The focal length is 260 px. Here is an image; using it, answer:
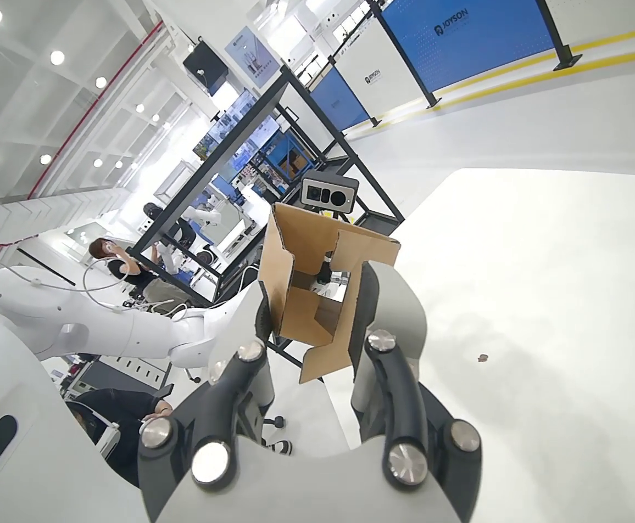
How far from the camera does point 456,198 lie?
600 millimetres

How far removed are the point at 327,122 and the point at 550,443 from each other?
0.91 meters

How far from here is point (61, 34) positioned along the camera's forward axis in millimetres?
3269

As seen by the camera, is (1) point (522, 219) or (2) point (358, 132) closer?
(1) point (522, 219)

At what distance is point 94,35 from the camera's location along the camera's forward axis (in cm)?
366.0

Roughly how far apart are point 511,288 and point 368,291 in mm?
392

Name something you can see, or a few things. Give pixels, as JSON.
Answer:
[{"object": "carton", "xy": [307, 289]}]

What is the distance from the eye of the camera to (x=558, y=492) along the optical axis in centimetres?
22.2

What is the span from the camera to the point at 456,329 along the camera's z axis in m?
0.41

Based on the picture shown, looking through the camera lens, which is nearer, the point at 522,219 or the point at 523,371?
the point at 523,371

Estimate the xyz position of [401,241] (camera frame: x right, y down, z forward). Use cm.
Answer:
(20.1, -4.7, 64.6)

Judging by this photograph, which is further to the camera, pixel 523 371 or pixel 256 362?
pixel 523 371

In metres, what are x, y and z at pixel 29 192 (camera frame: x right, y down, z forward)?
(-5.550, -1.334, 4.807)

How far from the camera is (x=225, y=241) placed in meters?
2.71

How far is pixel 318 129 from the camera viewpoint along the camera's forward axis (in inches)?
143.08

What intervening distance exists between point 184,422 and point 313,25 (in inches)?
237.27

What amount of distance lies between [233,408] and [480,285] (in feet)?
1.51

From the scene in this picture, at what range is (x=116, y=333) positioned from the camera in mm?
453
